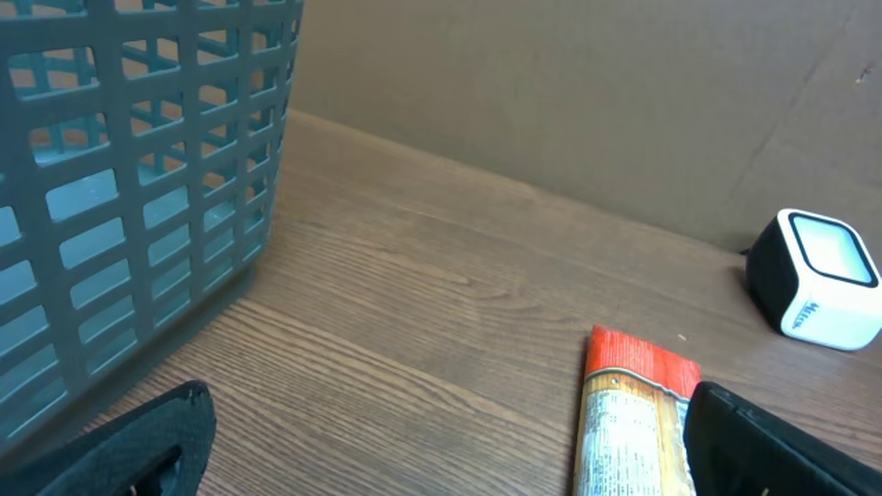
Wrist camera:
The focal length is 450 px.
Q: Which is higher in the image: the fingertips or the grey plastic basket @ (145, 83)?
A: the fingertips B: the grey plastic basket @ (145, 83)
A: B: the grey plastic basket @ (145, 83)
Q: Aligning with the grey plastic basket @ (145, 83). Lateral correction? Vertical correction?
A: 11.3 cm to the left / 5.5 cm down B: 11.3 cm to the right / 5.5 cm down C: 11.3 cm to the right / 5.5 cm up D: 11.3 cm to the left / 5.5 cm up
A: D: 11.3 cm to the left / 5.5 cm up
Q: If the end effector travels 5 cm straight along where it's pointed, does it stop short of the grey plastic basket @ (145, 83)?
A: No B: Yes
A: B: Yes
